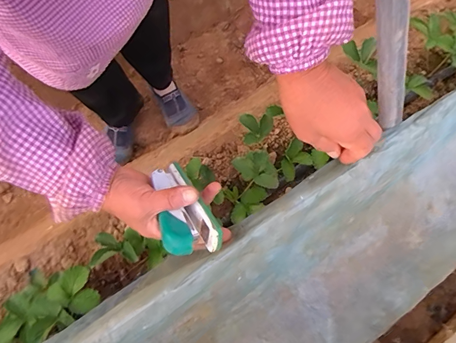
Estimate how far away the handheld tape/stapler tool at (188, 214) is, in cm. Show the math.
Opposite edges: (160, 169), (217, 250)
Physical span parallel to the image plane ≈ 11.2 cm
Span in the image = √((217 - 160)² + (250 - 169)²) = 99 px
Focal length ≈ 370 px
Distance = focal length · physical span / span in the image = 370 · 11.2 / 99 = 41.9 cm
